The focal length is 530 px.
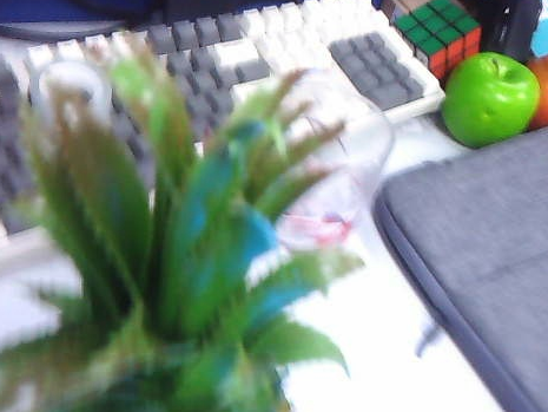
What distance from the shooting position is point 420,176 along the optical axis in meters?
0.39

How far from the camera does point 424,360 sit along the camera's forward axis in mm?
322

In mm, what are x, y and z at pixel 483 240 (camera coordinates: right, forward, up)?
(145, 363, -24)

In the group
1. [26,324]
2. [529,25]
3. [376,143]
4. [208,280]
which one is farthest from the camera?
[529,25]

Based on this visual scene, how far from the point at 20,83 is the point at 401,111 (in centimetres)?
28.1

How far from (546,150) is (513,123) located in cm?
4.3

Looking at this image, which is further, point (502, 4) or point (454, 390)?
point (502, 4)

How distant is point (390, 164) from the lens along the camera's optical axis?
1.438 feet

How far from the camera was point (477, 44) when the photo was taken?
48.9 cm

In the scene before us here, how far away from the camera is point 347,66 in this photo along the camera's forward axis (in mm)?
452

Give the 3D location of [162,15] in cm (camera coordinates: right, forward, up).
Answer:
(-9.7, 48.6, 16.6)

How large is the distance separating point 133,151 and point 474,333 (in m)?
0.24

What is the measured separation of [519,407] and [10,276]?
0.30m

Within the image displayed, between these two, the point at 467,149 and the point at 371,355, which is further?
the point at 467,149

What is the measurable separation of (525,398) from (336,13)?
0.35m

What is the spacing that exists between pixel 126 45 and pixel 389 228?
0.22 metres

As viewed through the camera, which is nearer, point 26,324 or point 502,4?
point 26,324

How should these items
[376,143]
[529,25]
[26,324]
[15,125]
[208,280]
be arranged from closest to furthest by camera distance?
[208,280] → [26,324] → [15,125] → [376,143] → [529,25]

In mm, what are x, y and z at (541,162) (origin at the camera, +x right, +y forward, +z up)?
(212, 416, 35)

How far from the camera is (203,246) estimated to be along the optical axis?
122 millimetres

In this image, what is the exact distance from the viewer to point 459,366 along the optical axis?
1.061 feet

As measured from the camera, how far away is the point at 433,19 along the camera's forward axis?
0.49m

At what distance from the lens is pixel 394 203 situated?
1.240 feet
